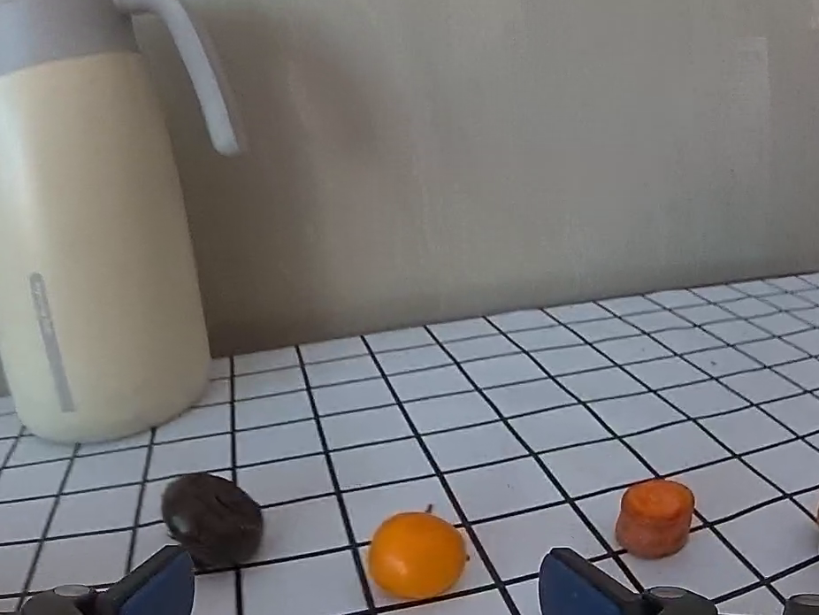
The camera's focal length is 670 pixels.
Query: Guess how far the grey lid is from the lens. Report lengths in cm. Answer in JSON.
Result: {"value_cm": 28.1}
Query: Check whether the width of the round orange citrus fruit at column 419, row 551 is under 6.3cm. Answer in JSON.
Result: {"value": true}
